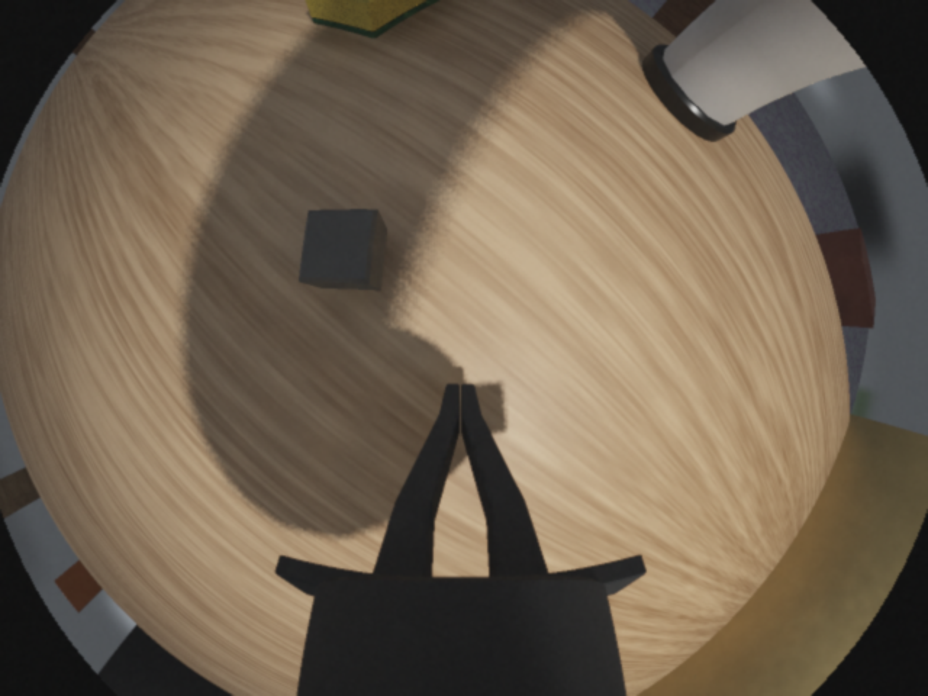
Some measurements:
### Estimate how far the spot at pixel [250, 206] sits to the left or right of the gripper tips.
109 millimetres to the left

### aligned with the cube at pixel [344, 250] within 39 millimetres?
No

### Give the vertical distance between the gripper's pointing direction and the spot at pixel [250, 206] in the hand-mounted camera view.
83 millimetres up

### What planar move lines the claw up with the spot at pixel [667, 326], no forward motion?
118 millimetres to the right; 16 millimetres up

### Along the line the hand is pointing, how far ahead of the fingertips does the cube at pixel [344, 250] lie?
8 millimetres

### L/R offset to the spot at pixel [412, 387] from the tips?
22 millimetres to the left

